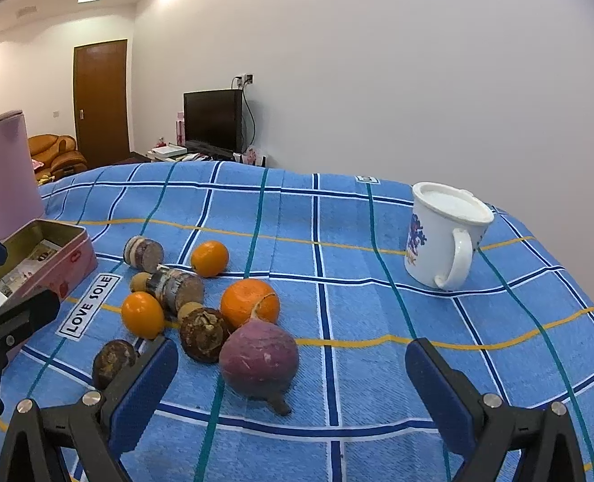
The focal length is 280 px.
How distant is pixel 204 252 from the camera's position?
26.5cm

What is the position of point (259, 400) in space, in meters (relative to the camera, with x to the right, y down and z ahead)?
(-0.025, 0.105, 0.159)

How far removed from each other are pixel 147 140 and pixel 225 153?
2155mm

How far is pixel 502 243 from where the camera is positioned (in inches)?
12.27

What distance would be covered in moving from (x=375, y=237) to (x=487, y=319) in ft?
0.59

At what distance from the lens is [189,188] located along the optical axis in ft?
1.27

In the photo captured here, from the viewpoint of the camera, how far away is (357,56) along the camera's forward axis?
3.691 ft

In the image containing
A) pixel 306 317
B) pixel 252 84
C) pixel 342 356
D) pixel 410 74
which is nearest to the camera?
pixel 342 356

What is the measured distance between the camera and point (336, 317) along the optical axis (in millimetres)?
232

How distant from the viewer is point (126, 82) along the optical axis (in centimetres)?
314.5

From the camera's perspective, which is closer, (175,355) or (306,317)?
(175,355)

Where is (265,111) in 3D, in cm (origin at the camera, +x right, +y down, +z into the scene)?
(-19.5, -84.1, 164.4)

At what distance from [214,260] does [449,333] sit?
0.24 meters

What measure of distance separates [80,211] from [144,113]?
11.625 feet

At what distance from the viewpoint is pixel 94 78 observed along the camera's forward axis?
2.71 m

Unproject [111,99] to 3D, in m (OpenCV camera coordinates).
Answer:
(-2.753, -2.203, 3.084)

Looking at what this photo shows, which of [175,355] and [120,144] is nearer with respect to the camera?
[175,355]

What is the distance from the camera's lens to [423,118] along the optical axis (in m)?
1.04

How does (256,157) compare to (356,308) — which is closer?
(356,308)

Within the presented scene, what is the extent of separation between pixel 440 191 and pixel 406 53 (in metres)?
1.09

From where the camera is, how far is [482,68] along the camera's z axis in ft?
2.53

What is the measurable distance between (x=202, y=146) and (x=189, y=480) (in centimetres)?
219.7

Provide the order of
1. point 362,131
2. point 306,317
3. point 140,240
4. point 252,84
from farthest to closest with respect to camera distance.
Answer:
point 252,84 > point 362,131 > point 140,240 > point 306,317
